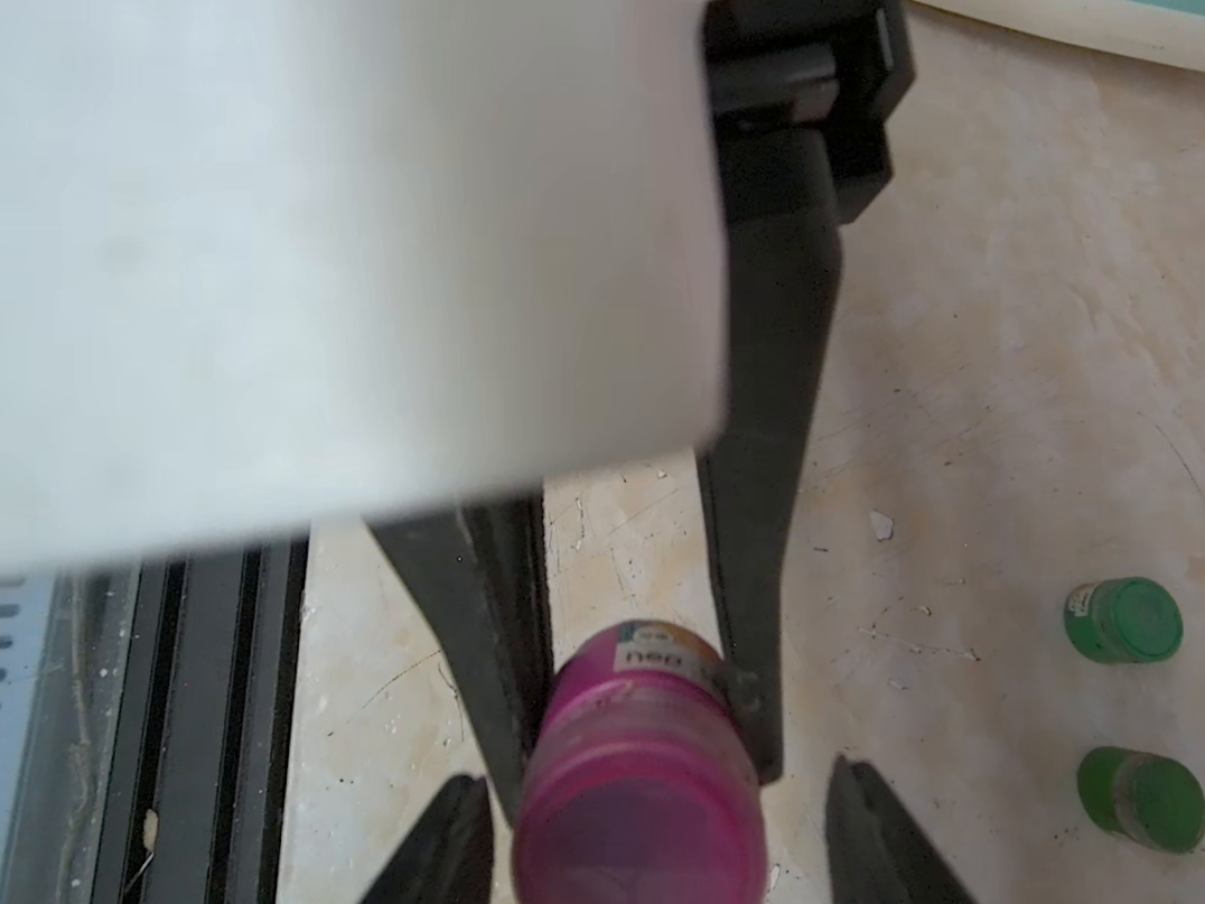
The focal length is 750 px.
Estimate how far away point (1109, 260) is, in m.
0.426
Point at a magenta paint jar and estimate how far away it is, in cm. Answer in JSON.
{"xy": [641, 861], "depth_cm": 9.7}
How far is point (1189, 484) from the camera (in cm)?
38.8
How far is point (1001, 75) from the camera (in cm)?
45.9
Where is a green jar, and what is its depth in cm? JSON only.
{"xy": [1119, 614], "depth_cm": 32.4}
